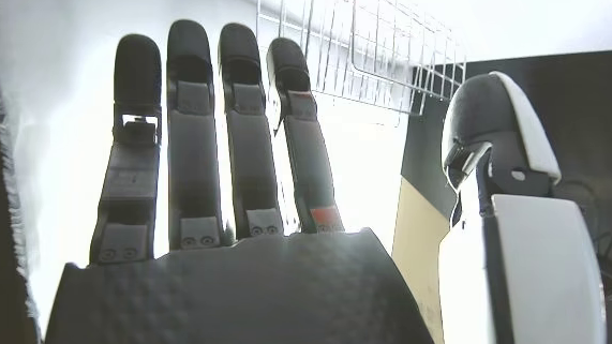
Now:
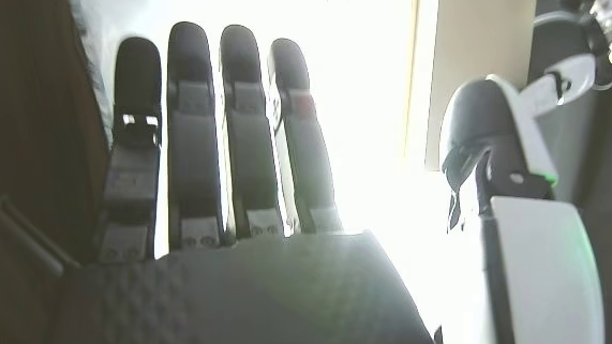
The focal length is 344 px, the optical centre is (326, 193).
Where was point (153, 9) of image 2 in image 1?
[78, 97]
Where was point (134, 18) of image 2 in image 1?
[56, 106]
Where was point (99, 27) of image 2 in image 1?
[18, 113]
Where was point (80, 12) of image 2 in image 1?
[1, 99]
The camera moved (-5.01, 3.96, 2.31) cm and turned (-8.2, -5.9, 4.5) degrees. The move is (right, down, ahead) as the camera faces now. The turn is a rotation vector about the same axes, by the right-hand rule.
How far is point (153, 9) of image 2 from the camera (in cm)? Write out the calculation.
Same point in image 1: (78, 97)
Lens distortion: too large to triangulate
Depth ~ 25.8 cm
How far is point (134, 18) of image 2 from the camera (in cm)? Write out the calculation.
Same point in image 1: (56, 106)
Lens distortion: too large to triangulate
Depth ~ 25.0 cm
